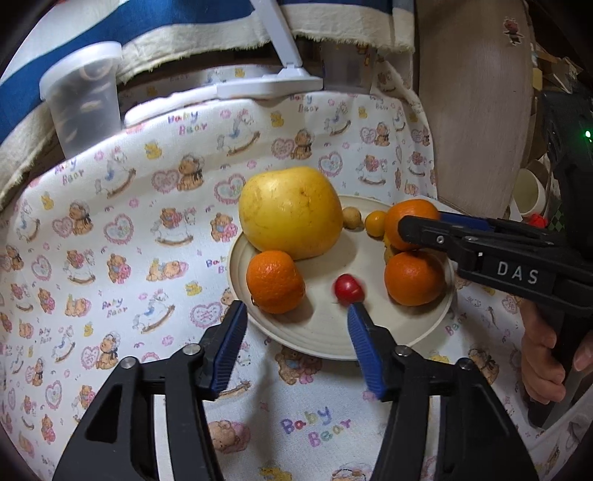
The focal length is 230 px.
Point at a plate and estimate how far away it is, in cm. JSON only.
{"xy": [314, 329], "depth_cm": 15.6}
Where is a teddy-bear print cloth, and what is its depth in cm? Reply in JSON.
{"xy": [116, 244], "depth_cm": 18.9}
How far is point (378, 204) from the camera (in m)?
0.25
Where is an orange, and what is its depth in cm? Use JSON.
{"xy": [274, 281], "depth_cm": 14.7}
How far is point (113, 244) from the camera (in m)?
0.19
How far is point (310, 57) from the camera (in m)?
0.25
